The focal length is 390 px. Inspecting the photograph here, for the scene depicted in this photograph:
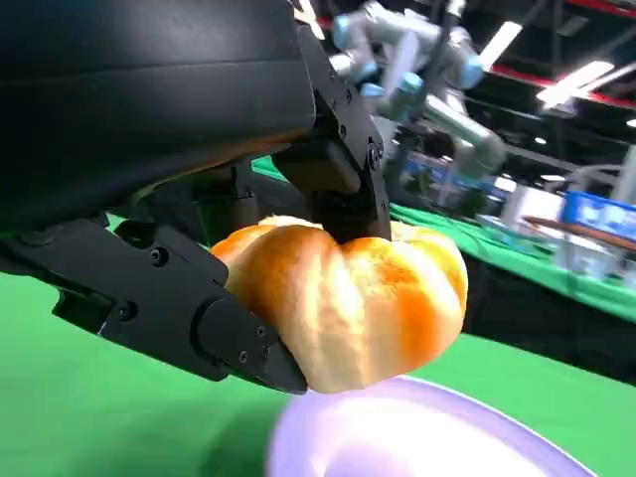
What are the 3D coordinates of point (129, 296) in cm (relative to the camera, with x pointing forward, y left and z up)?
(7.7, 3.8, -1.1)

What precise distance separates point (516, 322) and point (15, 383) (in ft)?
2.696

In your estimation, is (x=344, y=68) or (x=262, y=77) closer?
(x=262, y=77)

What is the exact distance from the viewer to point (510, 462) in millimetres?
234

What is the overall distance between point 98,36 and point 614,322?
96.3 centimetres

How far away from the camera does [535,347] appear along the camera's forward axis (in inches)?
31.46

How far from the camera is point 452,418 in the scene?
0.257 metres

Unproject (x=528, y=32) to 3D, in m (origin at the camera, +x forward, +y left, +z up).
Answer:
(4.655, -2.463, 2.508)

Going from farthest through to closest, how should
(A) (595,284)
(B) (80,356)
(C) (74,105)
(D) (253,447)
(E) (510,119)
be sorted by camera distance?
(E) (510,119) > (A) (595,284) > (B) (80,356) > (D) (253,447) > (C) (74,105)

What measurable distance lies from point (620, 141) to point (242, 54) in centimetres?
652.1

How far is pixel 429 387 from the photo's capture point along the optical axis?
0.266 m

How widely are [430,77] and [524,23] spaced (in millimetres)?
4808

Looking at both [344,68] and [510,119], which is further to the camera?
[510,119]

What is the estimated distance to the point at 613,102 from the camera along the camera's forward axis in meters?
5.057

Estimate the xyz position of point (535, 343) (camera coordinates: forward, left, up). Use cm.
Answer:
(79.8, -43.5, -21.4)

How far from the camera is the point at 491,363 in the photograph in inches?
16.02

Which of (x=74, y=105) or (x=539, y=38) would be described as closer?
(x=74, y=105)

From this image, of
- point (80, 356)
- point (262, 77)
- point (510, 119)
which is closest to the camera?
point (262, 77)

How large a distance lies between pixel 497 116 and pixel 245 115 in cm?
612.1

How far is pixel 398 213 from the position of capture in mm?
824

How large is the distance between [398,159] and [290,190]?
0.227 m

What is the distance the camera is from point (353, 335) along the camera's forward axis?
0.112 meters

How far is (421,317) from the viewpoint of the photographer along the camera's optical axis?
0.379 feet
